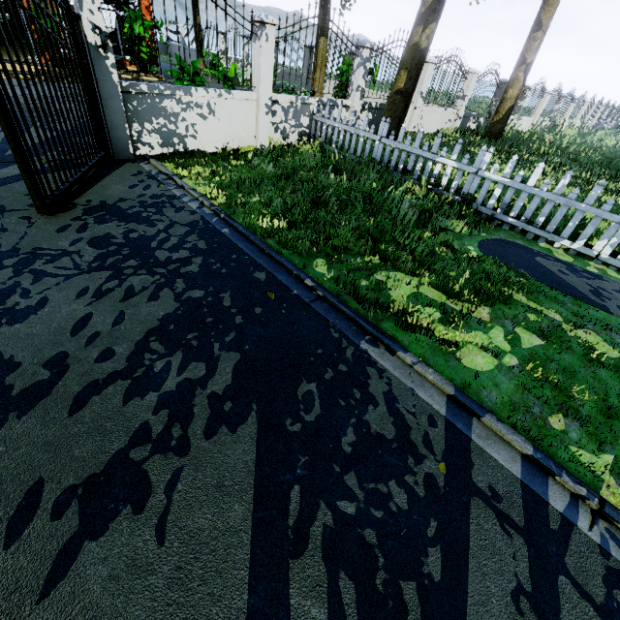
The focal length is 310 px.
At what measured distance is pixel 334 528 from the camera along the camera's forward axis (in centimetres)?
179

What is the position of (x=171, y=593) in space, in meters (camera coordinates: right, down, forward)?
(-0.66, 1.36, 1.48)

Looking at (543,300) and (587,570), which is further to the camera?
(543,300)

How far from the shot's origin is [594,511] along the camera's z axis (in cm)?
210

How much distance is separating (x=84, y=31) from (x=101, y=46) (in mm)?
240

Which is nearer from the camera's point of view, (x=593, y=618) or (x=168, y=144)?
(x=593, y=618)

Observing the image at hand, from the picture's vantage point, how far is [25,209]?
4055 mm

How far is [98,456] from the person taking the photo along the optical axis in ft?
6.23

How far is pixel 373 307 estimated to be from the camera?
3.51 m

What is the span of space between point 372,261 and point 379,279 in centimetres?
45

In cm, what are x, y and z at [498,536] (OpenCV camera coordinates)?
(114, 137, 188)

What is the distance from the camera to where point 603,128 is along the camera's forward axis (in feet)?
103

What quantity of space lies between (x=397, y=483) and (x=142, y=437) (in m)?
1.69

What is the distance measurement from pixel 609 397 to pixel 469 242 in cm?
306

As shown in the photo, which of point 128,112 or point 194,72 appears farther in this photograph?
point 194,72

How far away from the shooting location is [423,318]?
326 cm

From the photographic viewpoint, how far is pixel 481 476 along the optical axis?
217cm

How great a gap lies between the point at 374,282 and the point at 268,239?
1667mm

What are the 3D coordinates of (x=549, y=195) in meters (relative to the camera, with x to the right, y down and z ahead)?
(4.06, -1.95, 5.25)

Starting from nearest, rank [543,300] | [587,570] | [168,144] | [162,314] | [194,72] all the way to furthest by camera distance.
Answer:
[587,570]
[162,314]
[543,300]
[168,144]
[194,72]

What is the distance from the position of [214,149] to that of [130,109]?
1846mm

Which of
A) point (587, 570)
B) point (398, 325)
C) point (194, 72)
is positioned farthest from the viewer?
point (194, 72)

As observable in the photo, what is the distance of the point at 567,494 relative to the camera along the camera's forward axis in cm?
216
